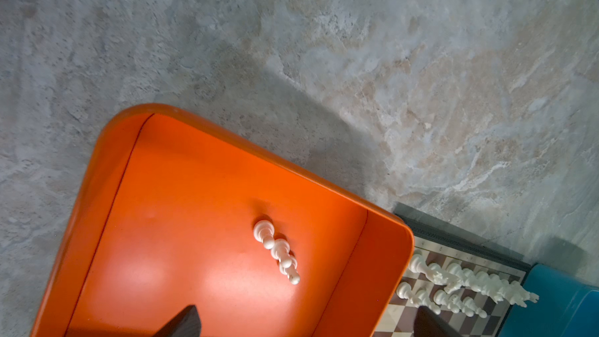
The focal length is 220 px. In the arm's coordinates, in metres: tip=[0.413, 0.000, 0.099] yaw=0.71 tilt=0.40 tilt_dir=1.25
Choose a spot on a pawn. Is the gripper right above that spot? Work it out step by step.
Pawn: at (263, 228)
Spot straight below the gripper: (268, 235)
Offset right in the picture ~ -0.002 m
Offset up in the picture ~ 0.003 m
Picture right, in the arm's axes = (cos(yaw), sin(yaw)) = (cos(0.71), sin(0.71)) = (0.758, 0.652)
Picture up, in the arm's axes = (-sin(yaw), cos(yaw)) = (-0.652, 0.758)
Move = offset right * picture right + offset up * picture up = -0.002 * (0.758, 0.652) + 0.003 * (-0.652, 0.758) = (-0.003, 0.001) m
Goal = tip + move = (0.413, 0.000) + (-0.003, 0.001) = (0.410, 0.001) m
Distance to move = sqrt((-0.003)**2 + 0.001**2) = 0.003 m
Lined up (within 0.02 m)? 0.003 < 0.02, so yes
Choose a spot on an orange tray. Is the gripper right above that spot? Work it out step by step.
Orange tray: at (159, 249)
Spot straight below the gripper: (268, 235)
Offset right in the picture ~ -0.071 m
Offset up in the picture ~ -0.002 m
Picture right, in the arm's axes = (cos(yaw), sin(yaw)) = (cos(0.71), sin(0.71)) = (0.758, 0.652)
Picture up, in the arm's axes = (-sin(yaw), cos(yaw)) = (-0.652, 0.758)
Move = offset right * picture right + offset up * picture up = -0.071 * (0.758, 0.652) + (-0.002) * (-0.652, 0.758) = (-0.053, -0.048) m
Goal = tip + move = (0.413, 0.000) + (-0.053, -0.048) = (0.360, -0.048) m
Distance to move = sqrt((-0.053)**2 + (-0.048)**2) = 0.072 m
Lined up (within 0.02 m)? 0.072 >= 0.02, so no
